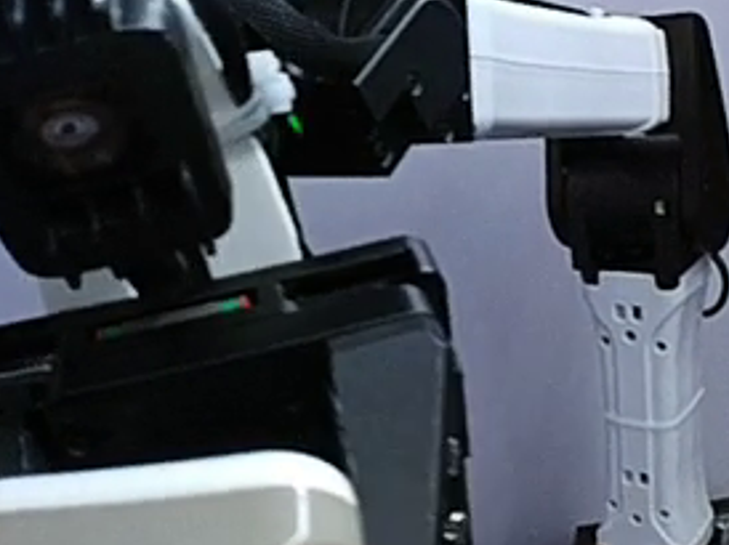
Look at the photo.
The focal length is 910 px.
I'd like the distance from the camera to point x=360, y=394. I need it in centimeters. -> It's about 14.4 centimeters away.
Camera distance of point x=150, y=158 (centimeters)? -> Approximately 11.8 centimeters.
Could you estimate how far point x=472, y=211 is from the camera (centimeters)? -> About 72.7 centimeters.
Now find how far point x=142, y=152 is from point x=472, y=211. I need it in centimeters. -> Around 62.2 centimeters.
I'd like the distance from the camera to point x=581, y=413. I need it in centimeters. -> Approximately 78.0 centimeters.
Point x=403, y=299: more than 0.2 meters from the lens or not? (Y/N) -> N
